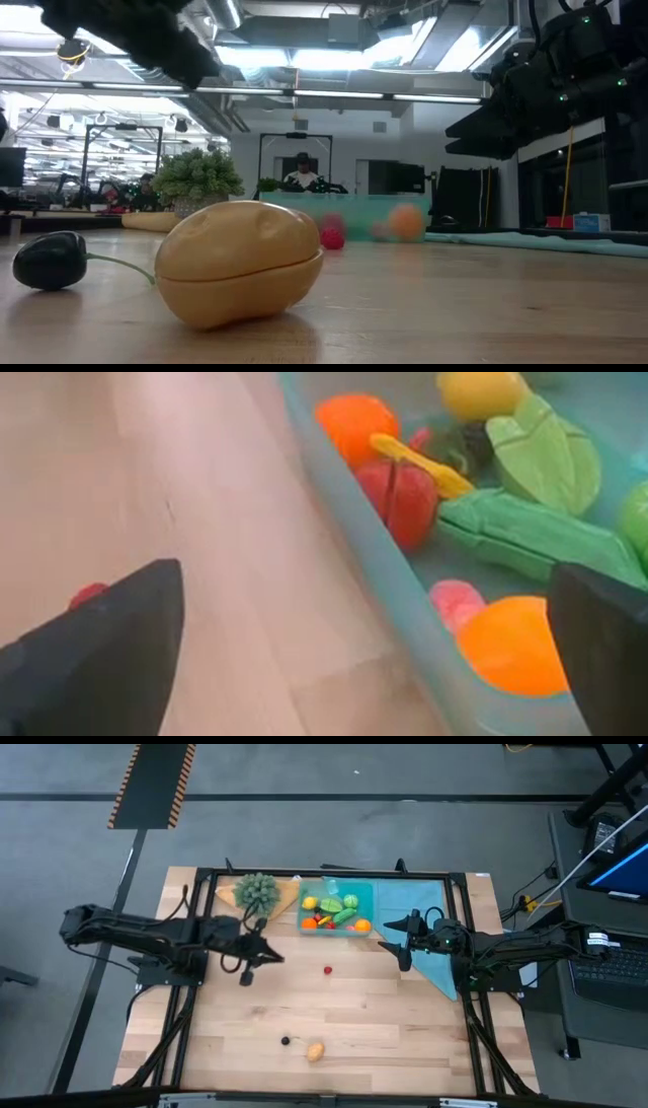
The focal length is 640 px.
the lemon at 481,388 further than 770 millimeters from cam
No
Estimate how far from the lens point 508,514 is. A rough figure will do.
289 millimeters
At what distance from the camera does point 582,727 appear? A rough figure will do.
201 millimeters
Which is nearer in depth, point 270,615 or point 646,444?
Point 270,615
Looking at this photo, what's the depth of point 319,719? A rough figure will do.
260 millimeters
Point 174,442 vs point 542,412: is the first one farther from the camera?
Yes
What's the spatial distance between point 174,442 and point 582,727? A rough figure will do.
312 millimeters
